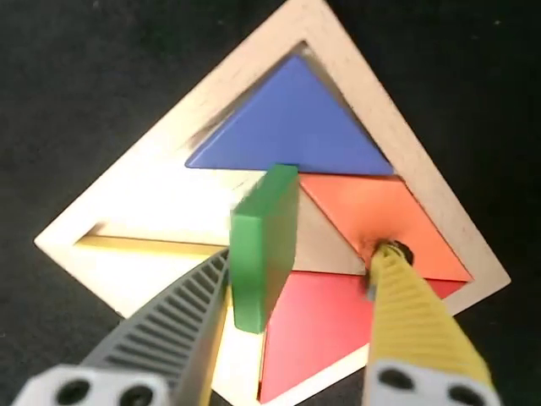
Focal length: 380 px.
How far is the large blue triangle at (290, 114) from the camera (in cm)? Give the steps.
Physical span: about 3.1 cm
Opposite edges: (289, 163), (293, 56)
Span in pixels = sqrt((293 - 289)^2 + (163 - 56)^2) = 107 px
Depth = focal length * physical span / span in pixels = 380 * 3.1 / 107 = 11.0 cm
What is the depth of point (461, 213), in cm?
12.6
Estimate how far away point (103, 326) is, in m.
0.158
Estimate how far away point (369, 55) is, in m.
0.114
